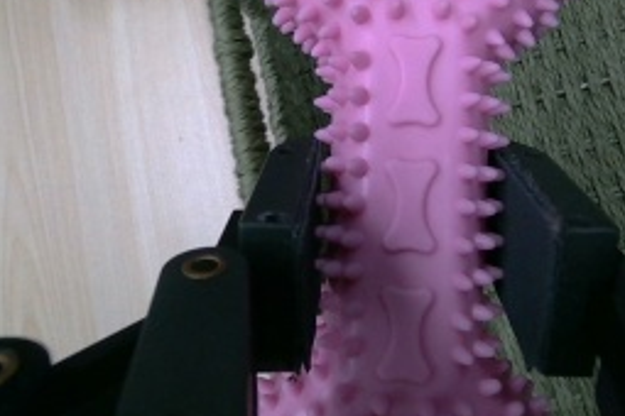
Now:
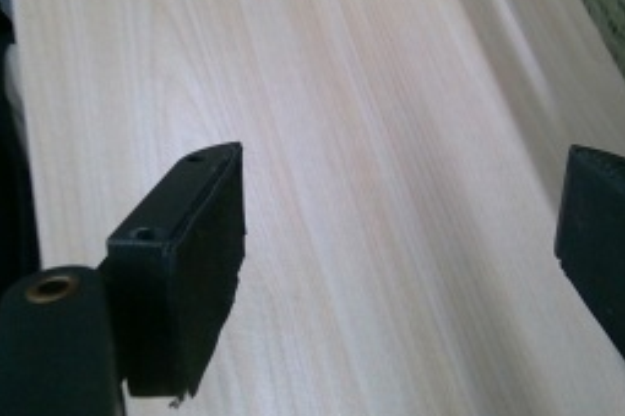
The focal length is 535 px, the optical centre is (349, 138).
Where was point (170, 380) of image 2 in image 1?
on the gripper
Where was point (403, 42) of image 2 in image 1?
[190, 232]
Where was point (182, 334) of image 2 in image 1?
on the gripper
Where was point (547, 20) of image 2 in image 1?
hidden
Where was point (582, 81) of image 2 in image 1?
hidden
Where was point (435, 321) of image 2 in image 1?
out of view
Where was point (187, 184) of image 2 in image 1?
on the gripper
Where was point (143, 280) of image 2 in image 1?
on the gripper
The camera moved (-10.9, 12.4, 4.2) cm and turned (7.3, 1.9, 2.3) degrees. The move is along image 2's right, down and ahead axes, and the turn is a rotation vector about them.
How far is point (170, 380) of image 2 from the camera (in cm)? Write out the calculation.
Same point in image 1: it moves with the camera, so can't triangulate
Depth by eye ≈ 7.1 cm
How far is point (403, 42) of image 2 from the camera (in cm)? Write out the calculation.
Same point in image 1: (190, 232)
Lens distortion: small
Corrected for the turn = (190, 232) rotated by (-7.3, -1.9, -2.3) degrees = (170, 313)
Shift in y = 313 - 42 = 271 px
Pixels from centre = 313 - 138 = 175 px
Depth = (focal length * move down - pixels from centre * move ahead) / shift = (535 * 12.4 - 175 * 4.2) / 271 = (6634 - 735) / 271 = 5899 / 271 = 21.8 cm
